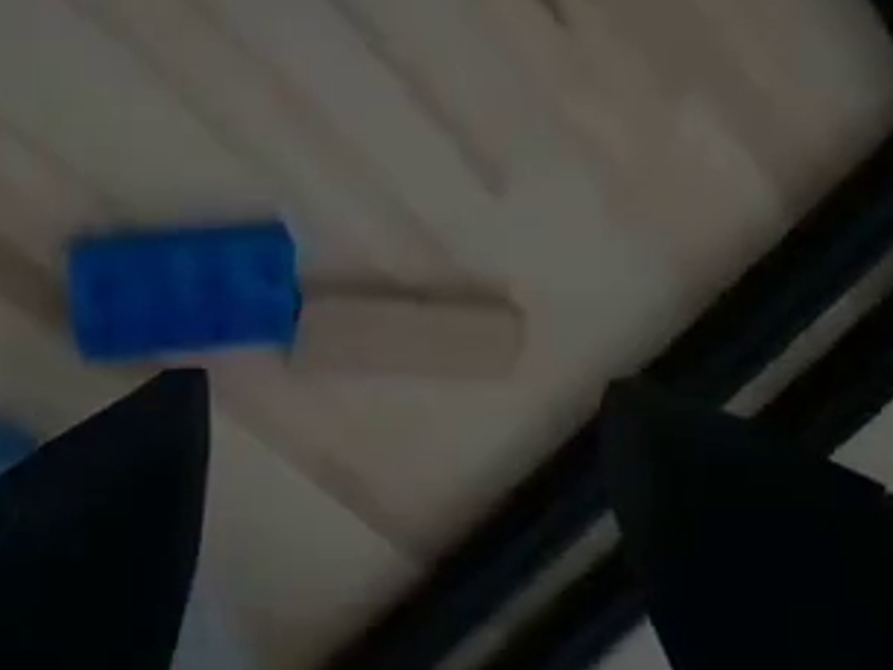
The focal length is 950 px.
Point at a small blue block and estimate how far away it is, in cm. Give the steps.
Pixel: (180, 288)
Endpoints: (72, 300), (297, 284)
Apparent span = √((297 − 72)² + (300 − 284)²) = 226 px
Actual span ≈ 6.5 cm
Depth = focal length × actual span / apparent span = 950 × 6.5 / 226 = 27.3 cm
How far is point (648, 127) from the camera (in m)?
0.31
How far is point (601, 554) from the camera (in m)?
0.36
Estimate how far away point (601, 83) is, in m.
0.30
